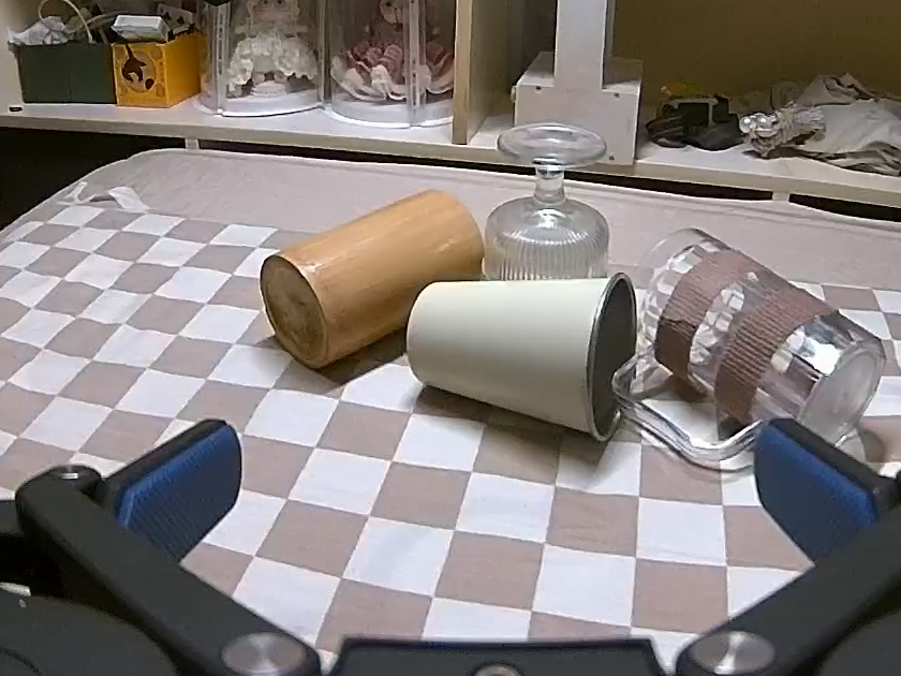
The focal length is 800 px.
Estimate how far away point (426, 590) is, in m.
0.308
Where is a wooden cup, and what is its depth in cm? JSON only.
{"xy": [340, 289], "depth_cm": 42.3}
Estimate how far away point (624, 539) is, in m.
0.336
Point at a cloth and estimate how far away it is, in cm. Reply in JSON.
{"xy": [853, 129], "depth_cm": 86.5}
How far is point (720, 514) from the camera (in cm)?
34.9
